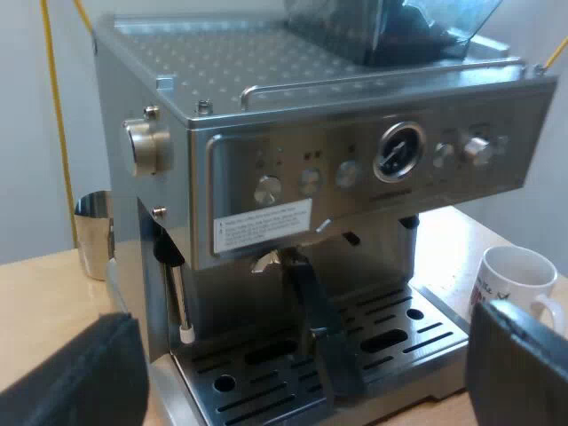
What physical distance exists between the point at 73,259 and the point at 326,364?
1.621 ft

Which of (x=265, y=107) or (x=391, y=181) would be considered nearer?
(x=265, y=107)

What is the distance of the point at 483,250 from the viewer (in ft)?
2.631

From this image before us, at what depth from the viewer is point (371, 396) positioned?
1.587 feet

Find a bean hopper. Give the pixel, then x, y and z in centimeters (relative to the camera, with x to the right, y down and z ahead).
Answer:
(390, 27), at (7.0, -14.0, 38.1)

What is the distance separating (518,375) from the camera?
0.096 m

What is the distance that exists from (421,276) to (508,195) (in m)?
0.998

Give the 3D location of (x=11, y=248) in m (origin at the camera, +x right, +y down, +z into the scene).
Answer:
(-0.574, 0.044, 1.117)

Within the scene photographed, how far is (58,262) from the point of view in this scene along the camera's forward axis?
0.700m

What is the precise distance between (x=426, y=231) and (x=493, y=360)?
29.63 inches

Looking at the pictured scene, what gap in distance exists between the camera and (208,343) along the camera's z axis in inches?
20.06

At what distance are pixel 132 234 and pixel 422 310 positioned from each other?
31.2cm

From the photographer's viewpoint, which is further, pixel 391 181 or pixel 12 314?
pixel 12 314

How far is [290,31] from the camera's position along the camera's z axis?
46.7cm

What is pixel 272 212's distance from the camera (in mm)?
337

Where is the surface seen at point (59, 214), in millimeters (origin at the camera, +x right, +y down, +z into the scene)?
(-483, -25, 1133)

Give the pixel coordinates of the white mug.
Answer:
(515, 280)

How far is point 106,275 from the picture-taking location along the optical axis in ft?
2.042

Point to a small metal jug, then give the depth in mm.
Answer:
[93, 232], 641 mm

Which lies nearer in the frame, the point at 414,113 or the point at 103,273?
the point at 414,113
